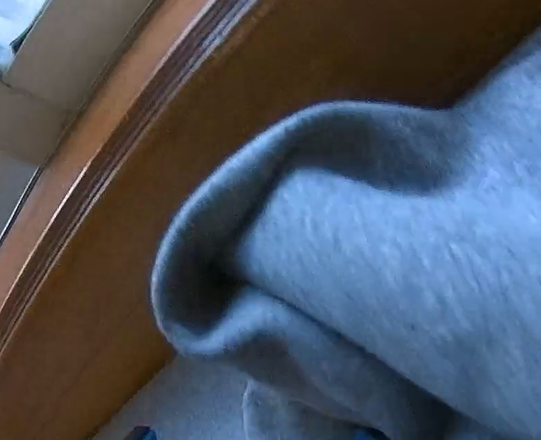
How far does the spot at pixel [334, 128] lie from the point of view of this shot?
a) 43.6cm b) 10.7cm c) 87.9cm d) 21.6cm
b) 10.7cm
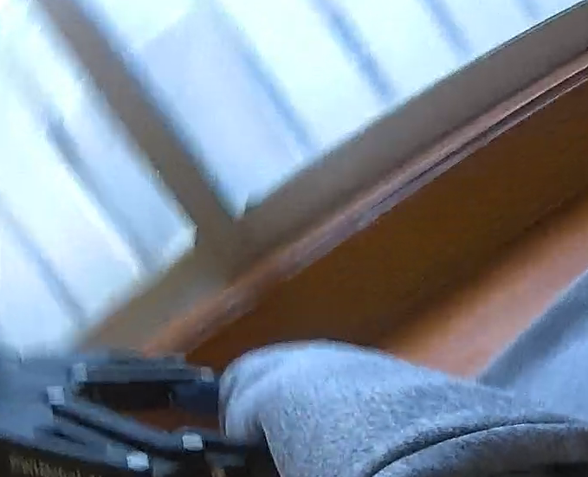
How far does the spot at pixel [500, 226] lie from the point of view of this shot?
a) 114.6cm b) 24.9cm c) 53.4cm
c) 53.4cm
